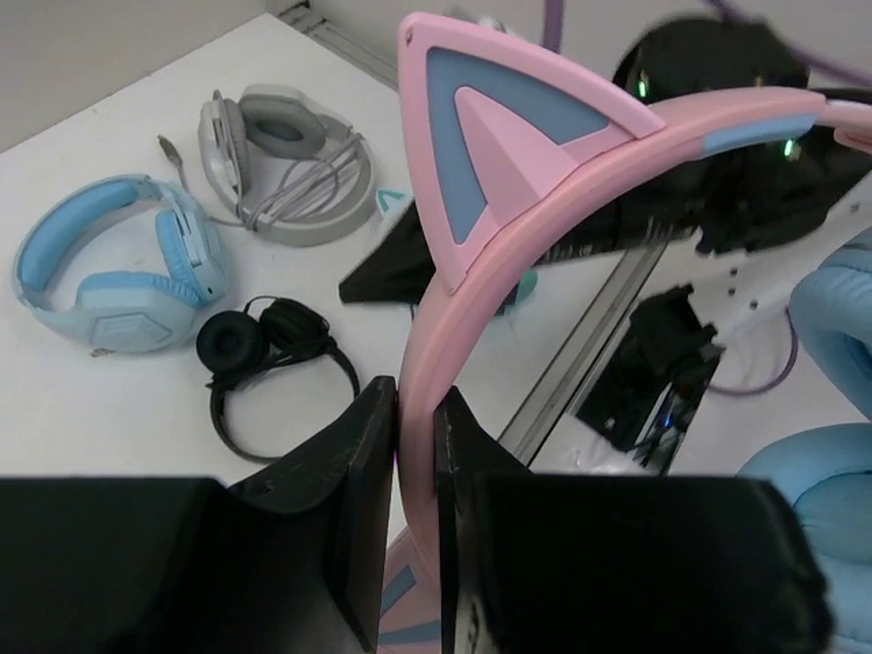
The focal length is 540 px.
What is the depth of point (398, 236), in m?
0.301
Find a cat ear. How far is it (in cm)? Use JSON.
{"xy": [504, 116], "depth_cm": 10.3}
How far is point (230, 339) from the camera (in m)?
0.544
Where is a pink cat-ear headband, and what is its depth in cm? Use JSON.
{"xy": [522, 142], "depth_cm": 10.4}
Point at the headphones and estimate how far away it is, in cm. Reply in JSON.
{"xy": [126, 312], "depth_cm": 49.1}
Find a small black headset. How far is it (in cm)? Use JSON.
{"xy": [240, 348], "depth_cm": 53.4}
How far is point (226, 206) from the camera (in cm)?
63.3
